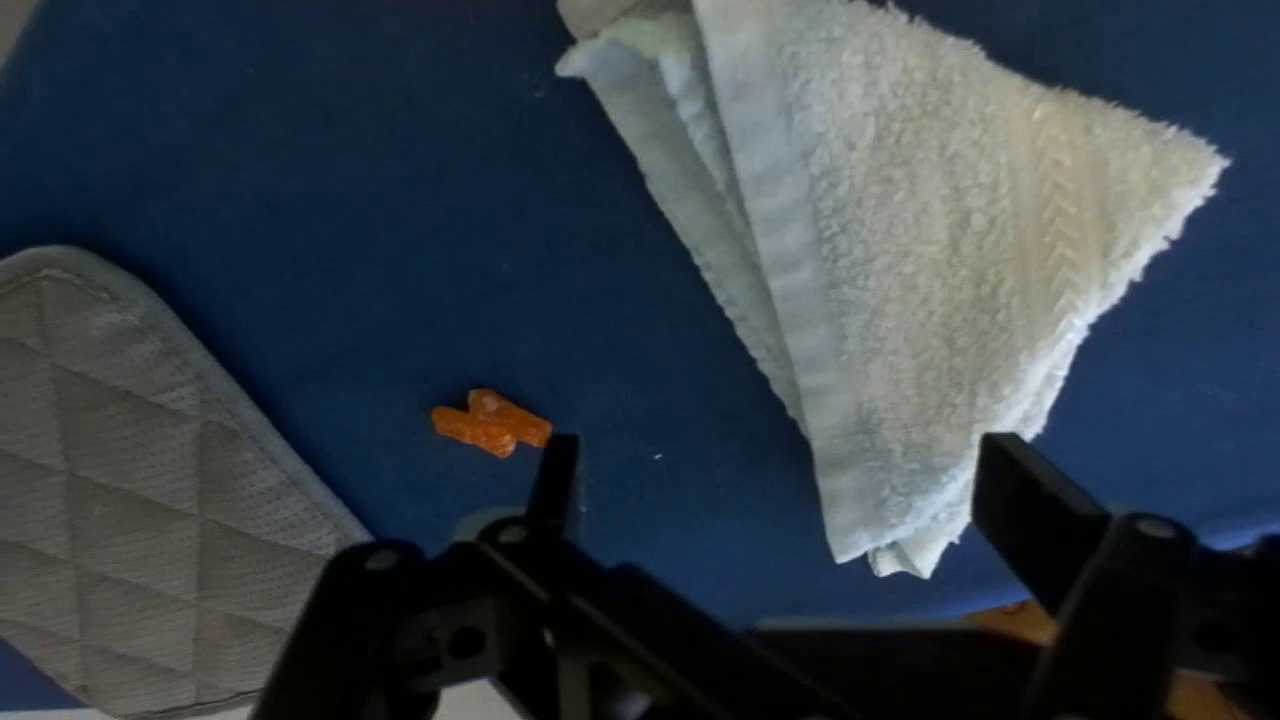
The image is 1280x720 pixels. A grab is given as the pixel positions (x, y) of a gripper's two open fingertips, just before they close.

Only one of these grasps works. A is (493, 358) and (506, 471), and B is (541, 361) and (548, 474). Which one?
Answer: A

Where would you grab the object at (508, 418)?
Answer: [[486, 462], [495, 364]]

